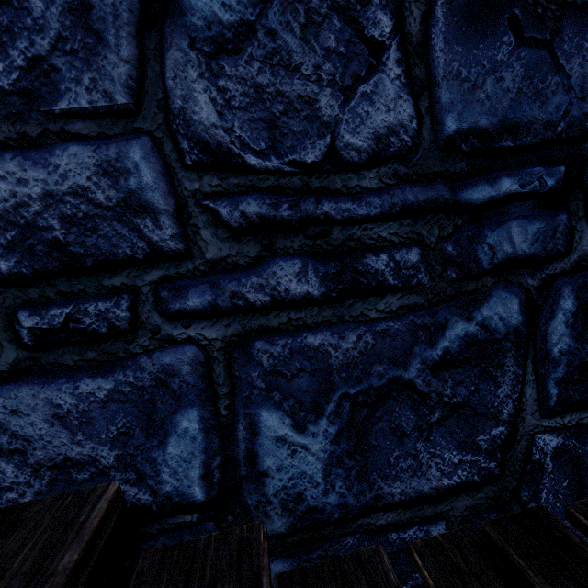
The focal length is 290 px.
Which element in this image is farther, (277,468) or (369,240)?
(277,468)

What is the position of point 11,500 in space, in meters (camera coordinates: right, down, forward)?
(-0.89, 0.65, 0.93)

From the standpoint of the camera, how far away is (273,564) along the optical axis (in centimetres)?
110

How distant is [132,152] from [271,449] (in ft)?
3.45

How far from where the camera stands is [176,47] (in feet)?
2.72

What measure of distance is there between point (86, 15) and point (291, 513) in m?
1.67

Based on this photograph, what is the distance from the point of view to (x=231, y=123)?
88 cm

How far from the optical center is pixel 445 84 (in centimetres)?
95

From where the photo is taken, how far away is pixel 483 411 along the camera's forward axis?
1.15 m

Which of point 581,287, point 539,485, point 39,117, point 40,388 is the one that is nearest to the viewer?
point 39,117

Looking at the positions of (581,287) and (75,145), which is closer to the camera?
(75,145)

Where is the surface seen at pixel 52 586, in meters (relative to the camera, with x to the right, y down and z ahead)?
(-0.43, 0.52, 0.52)

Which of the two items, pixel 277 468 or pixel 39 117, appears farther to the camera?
pixel 277 468

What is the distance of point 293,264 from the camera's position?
960 mm

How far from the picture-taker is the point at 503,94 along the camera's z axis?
99cm

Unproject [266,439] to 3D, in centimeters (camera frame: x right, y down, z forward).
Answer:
(-9, 51, 103)

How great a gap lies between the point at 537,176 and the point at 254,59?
3.39 ft

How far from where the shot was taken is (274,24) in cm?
86

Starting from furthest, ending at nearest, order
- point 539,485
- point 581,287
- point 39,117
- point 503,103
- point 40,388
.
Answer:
point 539,485 → point 581,287 → point 503,103 → point 40,388 → point 39,117

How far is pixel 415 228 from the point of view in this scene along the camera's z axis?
100 centimetres

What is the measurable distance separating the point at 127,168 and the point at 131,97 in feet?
0.63

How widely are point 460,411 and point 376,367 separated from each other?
15.9 inches

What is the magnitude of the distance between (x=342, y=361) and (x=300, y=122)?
0.79 meters
